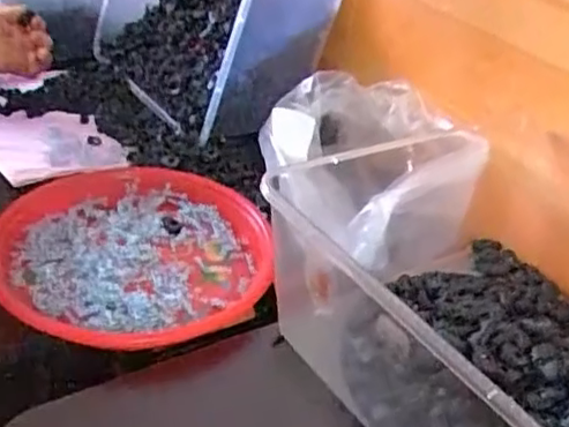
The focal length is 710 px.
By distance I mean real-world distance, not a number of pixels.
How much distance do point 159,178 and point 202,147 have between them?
87 millimetres

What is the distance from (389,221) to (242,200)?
5.95 inches

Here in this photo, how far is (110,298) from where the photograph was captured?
57.4cm

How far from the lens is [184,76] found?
850mm

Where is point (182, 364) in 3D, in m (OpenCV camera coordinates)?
(-0.077, 0.114, 0.537)

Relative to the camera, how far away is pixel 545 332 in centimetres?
53.2

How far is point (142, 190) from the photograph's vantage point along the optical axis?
27.64 inches

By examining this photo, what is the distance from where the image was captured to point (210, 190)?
700mm

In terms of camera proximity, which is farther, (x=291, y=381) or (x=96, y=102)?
(x=96, y=102)

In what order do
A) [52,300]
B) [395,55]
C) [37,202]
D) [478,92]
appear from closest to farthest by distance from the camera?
[52,300] < [37,202] < [478,92] < [395,55]

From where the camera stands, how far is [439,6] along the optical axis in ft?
2.600

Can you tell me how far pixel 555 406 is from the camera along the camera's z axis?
464 mm

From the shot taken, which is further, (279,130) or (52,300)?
(279,130)

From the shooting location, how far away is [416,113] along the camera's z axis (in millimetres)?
729

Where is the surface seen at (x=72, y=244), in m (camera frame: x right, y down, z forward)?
(-0.188, 0.027, 0.633)

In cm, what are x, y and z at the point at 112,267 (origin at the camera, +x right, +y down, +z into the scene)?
(-14.6, 4.6, 60.6)

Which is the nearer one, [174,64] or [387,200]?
[387,200]

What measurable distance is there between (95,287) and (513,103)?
429 mm

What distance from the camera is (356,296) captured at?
60.2cm

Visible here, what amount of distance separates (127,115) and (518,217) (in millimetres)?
476

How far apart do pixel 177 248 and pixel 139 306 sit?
91 millimetres

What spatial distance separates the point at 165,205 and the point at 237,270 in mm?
115

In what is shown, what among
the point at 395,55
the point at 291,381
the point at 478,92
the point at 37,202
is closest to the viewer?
the point at 291,381
